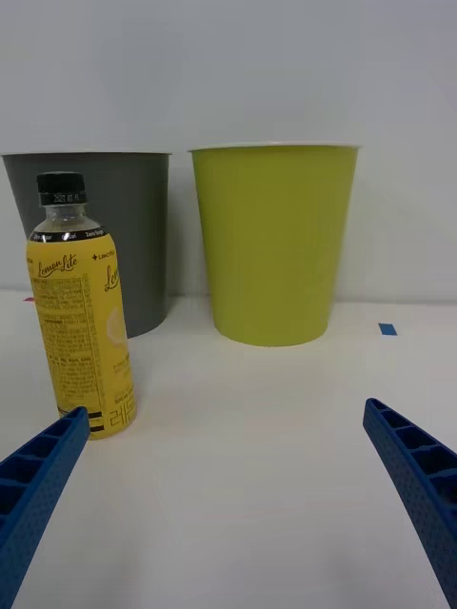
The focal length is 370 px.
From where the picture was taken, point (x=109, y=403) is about 29.4 cm away.
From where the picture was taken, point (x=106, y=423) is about 29.8 cm away.
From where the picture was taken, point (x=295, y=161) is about 36.8 cm away.
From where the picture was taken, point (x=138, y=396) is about 36.4 cm away.
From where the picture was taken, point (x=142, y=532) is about 22.6 cm away.
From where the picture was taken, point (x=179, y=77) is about 52.2 cm away.
